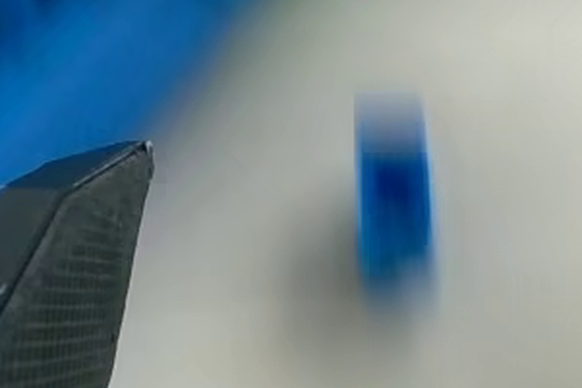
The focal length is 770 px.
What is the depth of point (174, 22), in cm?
17.9
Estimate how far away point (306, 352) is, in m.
0.166
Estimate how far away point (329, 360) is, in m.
0.164
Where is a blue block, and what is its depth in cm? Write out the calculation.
Position in the image: (393, 184)
Edges: (359, 196), (430, 194)
Size in the image = √((430 − 359)² + (196 − 194)²) = 71 px
Actual size ≈ 1.5 cm
Depth = focal length × actual size / size in the image = 770 × 1.5 / 71 = 16.3 cm
